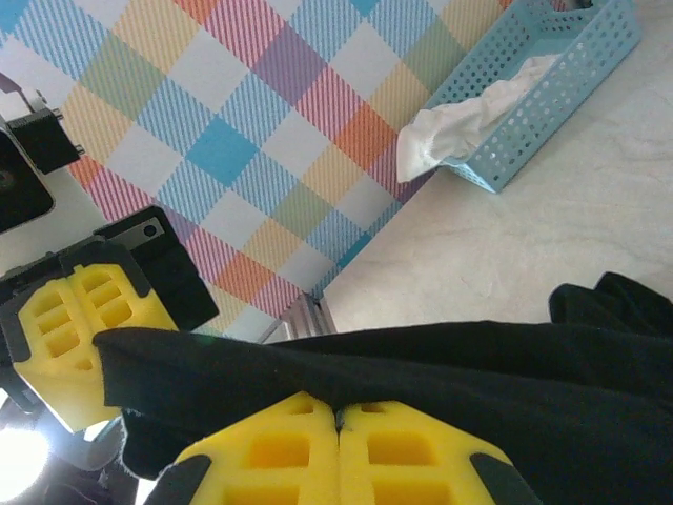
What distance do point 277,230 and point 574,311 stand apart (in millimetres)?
528

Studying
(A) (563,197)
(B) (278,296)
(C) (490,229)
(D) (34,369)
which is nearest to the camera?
(D) (34,369)

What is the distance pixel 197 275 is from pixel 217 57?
0.502 m

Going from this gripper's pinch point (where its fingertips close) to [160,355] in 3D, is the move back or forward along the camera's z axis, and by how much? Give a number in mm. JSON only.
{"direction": "forward", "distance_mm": 28}

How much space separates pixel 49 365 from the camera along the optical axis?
13.6 centimetres

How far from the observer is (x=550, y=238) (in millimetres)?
479

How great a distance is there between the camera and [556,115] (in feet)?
1.780

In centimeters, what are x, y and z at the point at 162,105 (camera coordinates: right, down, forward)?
(-25.6, -22.4, 62.2)

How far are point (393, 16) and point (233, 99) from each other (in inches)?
11.12

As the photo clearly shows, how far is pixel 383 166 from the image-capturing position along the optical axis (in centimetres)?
75.9

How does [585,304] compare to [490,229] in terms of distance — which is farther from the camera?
[490,229]

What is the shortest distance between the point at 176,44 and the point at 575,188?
570 millimetres

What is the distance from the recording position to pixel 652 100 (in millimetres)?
474

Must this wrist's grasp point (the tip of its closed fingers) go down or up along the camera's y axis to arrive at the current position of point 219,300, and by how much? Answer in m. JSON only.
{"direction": "down", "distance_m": 0.055}

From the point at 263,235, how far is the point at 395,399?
0.694m

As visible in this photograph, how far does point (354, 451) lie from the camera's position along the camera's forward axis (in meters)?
0.064

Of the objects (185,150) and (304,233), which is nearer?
(185,150)

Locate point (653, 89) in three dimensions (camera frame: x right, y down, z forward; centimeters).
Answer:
(37.8, -19.2, 48.0)

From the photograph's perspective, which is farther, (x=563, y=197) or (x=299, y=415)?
(x=563, y=197)

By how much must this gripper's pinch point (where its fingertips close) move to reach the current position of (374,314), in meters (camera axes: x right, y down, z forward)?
(0.066, 0.058, 0.550)

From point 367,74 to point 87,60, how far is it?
0.414 metres

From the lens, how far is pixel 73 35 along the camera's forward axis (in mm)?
556

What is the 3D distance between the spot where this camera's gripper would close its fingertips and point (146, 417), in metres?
0.073

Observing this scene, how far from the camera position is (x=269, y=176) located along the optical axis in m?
0.714

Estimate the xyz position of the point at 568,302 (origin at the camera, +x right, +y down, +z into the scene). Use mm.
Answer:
(205, 42, 356)

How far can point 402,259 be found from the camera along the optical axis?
663 mm

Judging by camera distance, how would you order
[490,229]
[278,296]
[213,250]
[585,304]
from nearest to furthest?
[585,304] < [490,229] < [213,250] < [278,296]
